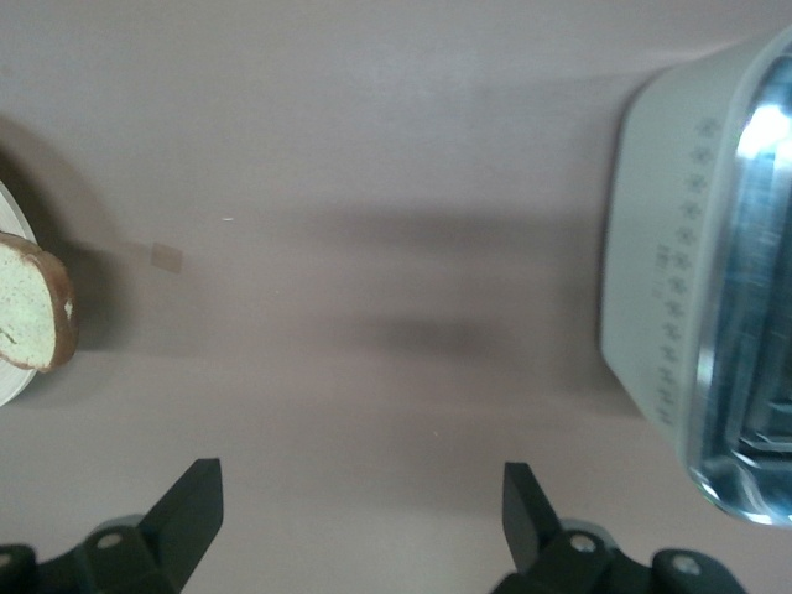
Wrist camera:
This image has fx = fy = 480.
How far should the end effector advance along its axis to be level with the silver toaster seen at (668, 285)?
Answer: Around 4.3 in to go.
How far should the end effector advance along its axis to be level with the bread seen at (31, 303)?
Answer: Around 9.3 in to go.
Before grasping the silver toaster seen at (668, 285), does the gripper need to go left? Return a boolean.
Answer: False
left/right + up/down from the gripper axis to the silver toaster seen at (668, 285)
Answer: Go 6.5 in to the right and 2.2 in up.
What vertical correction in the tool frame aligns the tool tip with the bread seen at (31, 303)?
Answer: For the arm to point straight at the bread seen at (31, 303), its up/down shift in the end effector's frame is 1.1 in up.
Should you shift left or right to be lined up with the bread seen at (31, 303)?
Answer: That's left.
